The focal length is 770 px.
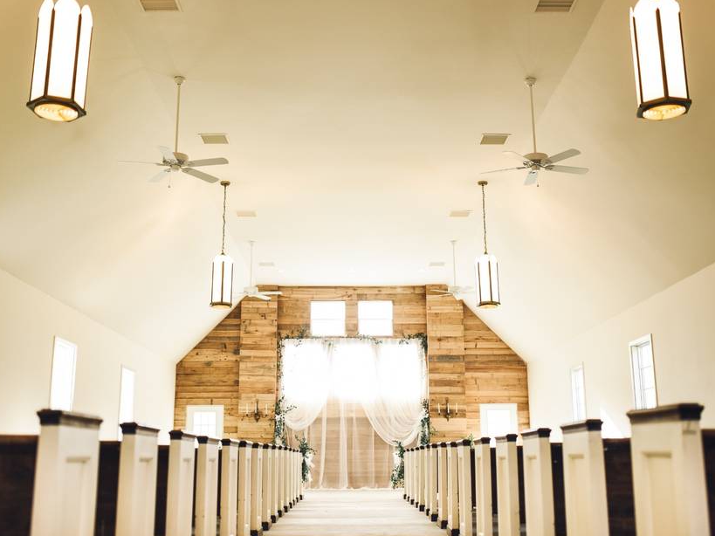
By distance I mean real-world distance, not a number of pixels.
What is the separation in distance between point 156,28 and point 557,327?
8.90m

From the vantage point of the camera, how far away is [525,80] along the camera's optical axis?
703 cm

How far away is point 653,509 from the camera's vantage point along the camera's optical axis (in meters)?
2.83

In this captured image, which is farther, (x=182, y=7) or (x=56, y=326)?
(x=56, y=326)

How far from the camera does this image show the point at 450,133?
26.9 feet

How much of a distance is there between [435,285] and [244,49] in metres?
10.2

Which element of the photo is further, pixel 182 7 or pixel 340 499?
pixel 340 499

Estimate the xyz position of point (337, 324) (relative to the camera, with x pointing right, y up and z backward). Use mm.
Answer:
(-421, -1178, -16158)

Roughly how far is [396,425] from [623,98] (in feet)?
33.4

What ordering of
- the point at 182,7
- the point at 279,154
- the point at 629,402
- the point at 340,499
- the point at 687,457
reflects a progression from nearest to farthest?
1. the point at 687,457
2. the point at 182,7
3. the point at 279,154
4. the point at 629,402
5. the point at 340,499

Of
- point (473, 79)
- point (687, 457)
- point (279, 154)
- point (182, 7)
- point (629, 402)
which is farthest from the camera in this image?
point (629, 402)

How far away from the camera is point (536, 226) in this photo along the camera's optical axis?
33.2ft

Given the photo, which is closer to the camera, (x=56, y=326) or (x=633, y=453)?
(x=633, y=453)

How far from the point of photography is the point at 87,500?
2891mm

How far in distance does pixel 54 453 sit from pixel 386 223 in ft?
30.3

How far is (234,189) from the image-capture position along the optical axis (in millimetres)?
10010

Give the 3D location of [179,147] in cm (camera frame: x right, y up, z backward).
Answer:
(-196, 133, -847)

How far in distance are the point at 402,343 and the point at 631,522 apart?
1169 cm

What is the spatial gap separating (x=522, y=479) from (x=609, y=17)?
3718 millimetres

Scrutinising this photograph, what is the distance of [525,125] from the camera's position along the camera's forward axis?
808cm

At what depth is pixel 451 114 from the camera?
7.75 m

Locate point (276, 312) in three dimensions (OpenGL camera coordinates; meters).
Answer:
(-1.68, -0.91, -15.94)

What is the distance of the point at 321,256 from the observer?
13754 mm
